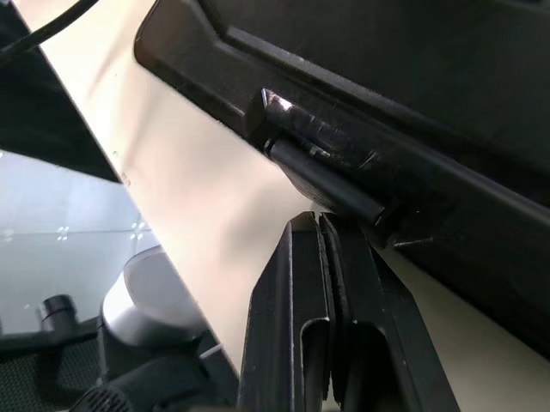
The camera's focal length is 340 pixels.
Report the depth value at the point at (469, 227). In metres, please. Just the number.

0.064

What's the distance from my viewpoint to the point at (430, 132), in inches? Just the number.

2.6

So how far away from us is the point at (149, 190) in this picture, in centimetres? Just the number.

14.8

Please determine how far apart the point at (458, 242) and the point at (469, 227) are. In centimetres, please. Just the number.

0.4

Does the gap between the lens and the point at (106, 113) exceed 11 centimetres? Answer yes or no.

yes

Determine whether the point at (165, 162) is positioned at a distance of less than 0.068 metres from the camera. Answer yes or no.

no

